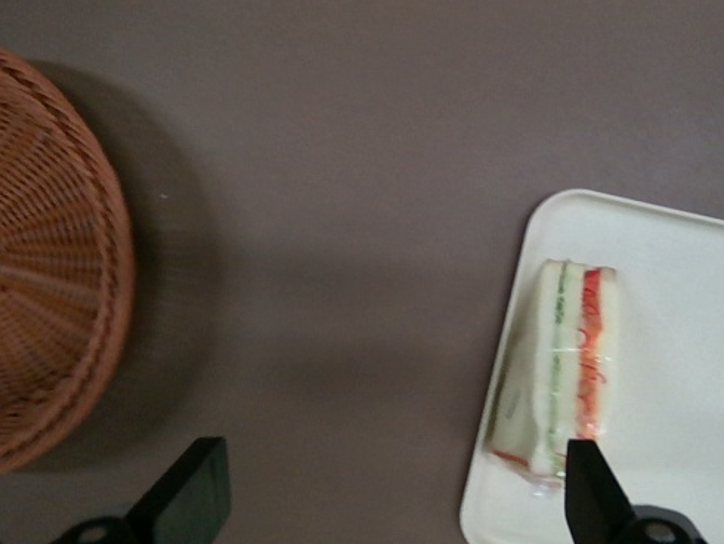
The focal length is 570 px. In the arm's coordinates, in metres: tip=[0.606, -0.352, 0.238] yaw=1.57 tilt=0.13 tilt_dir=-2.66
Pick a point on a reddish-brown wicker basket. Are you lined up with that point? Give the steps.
Reddish-brown wicker basket: at (36, 269)
Going straight down, the gripper lands at: (446, 319)
Gap right in the picture: about -0.282 m
Gap up in the picture: about 0.040 m
Picture right, in the arm's axes = (cos(yaw), sin(yaw)) = (cos(1.57), sin(1.57)) = (0.001, 1.000)
Picture up, in the arm's axes = (-sin(yaw), cos(yaw)) = (-1.000, 0.001)
Move = gap right * picture right + gap up * picture up = -0.282 * (0.001, 1.000) + 0.040 * (-1.000, 0.001) = (-0.040, -0.282) m
Goal = tip + move = (0.606, -0.352) + (-0.040, -0.282) = (0.566, -0.634) m
Length of the move = sqrt((-0.040)^2 + (-0.282)^2) = 0.285 m
Lined up (within 0.02 m)? 0.285 >= 0.02, so no
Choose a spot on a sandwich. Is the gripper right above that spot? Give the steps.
Sandwich: at (565, 373)
Going straight down, the gripper lands at: (446, 319)
Gap right in the picture: about 0.072 m
Gap up in the picture: about -0.021 m
Picture right, in the arm's axes = (cos(yaw), sin(yaw)) = (cos(1.57), sin(1.57)) = (0.001, 1.000)
Picture up, in the arm's axes = (-sin(yaw), cos(yaw)) = (-1.000, 0.001)
Move = gap right * picture right + gap up * picture up = 0.072 * (0.001, 1.000) + (-0.021) * (-1.000, 0.001) = (0.021, 0.072) m
Goal = tip + move = (0.606, -0.352) + (0.021, 0.072) = (0.627, -0.280) m
Length of the move = sqrt(0.021^2 + 0.072^2) = 0.075 m
Lined up (within 0.02 m)? 0.075 >= 0.02, so no
